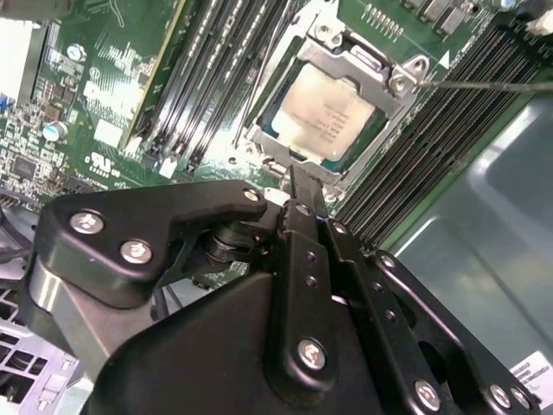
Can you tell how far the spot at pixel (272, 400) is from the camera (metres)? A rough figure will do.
Depth: 0.06 m.

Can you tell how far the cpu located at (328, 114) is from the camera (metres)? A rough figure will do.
Depth: 0.18 m.

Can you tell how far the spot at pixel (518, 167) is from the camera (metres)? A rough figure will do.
Depth: 0.18 m.

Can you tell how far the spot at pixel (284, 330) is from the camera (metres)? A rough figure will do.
Depth: 0.07 m.

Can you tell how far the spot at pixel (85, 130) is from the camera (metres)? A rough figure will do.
Depth: 0.19 m.

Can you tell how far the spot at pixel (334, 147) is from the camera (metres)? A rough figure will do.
Depth: 0.19 m.

